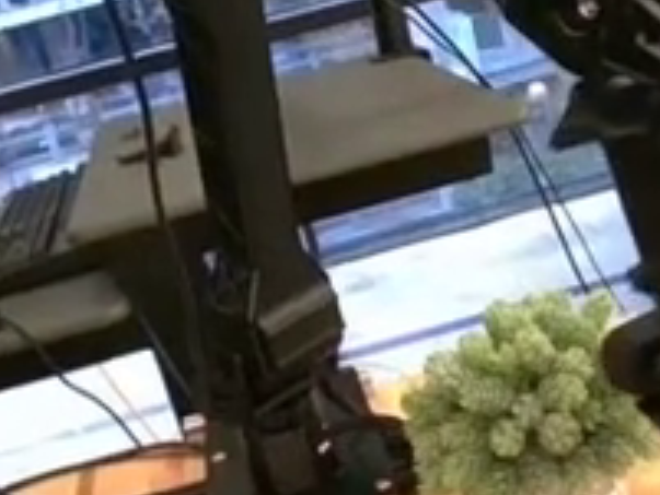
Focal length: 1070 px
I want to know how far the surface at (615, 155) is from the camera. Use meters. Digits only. 0.435
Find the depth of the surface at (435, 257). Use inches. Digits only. 148.7
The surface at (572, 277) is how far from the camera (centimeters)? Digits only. 330.9
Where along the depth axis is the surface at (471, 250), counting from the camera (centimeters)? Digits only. 373.3
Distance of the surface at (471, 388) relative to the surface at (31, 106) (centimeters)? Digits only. 329.4
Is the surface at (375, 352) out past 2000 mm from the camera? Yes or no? yes
